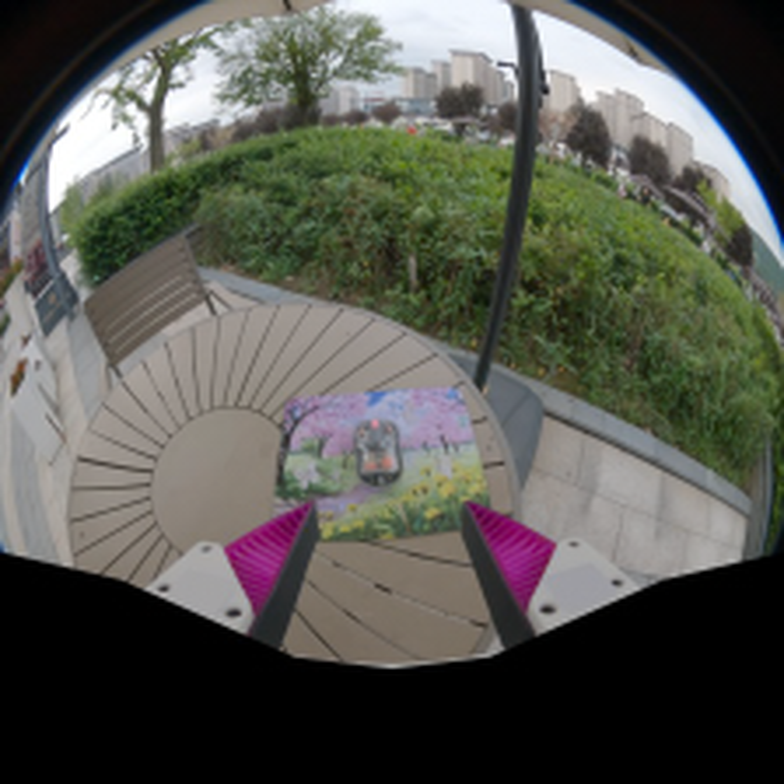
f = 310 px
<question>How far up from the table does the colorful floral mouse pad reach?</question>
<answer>about 2.5 cm</answer>
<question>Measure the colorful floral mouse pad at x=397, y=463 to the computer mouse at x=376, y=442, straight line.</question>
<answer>about 4.0 cm</answer>
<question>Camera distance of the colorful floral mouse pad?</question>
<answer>about 37.5 cm</answer>
